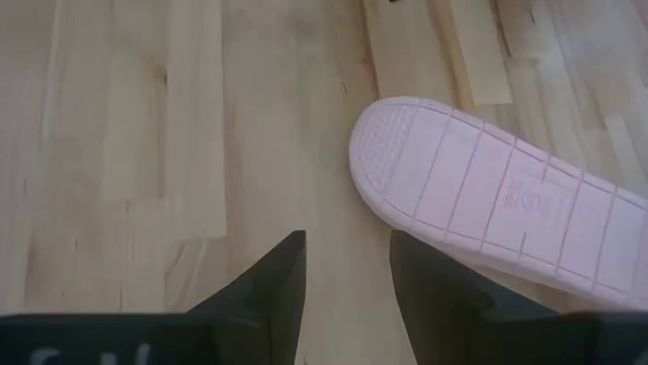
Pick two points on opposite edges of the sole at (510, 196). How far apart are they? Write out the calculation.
Physical size ≈ 9.2 cm
Edges: (480, 263), (533, 146)
Size in pixels = √((533 − 480)² + (263 − 146)²) = 128 px
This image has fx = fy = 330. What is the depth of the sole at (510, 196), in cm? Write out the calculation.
Distance from the camera = focal length × physical size / size in pixels = 330 × 9.2 / 128 = 23.7 cm
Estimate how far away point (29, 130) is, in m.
0.255
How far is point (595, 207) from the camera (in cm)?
22.3
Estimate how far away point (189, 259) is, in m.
0.246
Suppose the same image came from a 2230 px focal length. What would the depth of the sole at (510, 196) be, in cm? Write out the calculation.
Distance from the camera = focal length × physical size / size in pixels = 2230 × 9.2 / 128 = 160.3 cm
